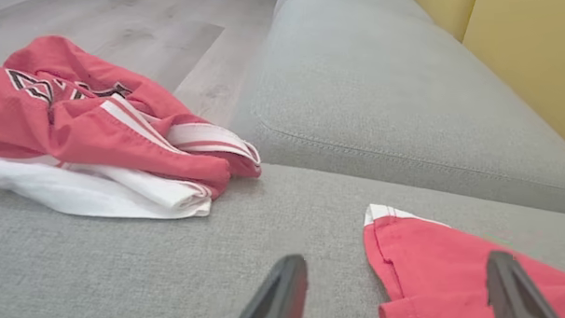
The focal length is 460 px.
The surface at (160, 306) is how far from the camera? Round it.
~24cm
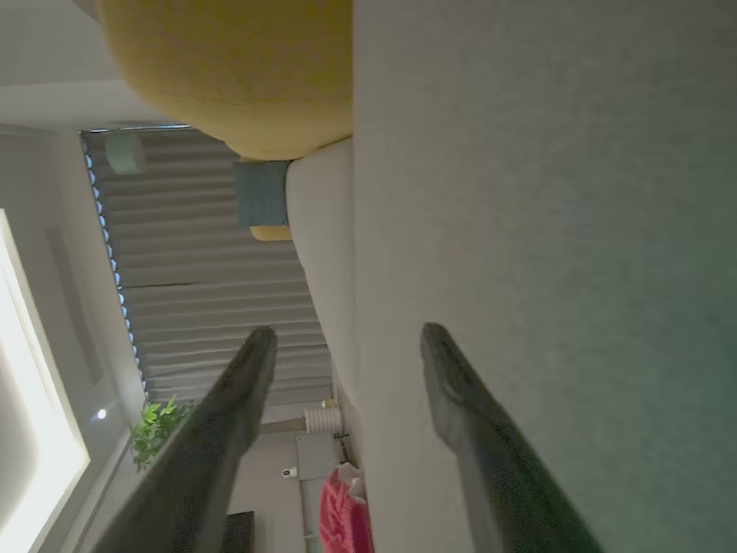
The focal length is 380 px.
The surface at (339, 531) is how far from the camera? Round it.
~53cm
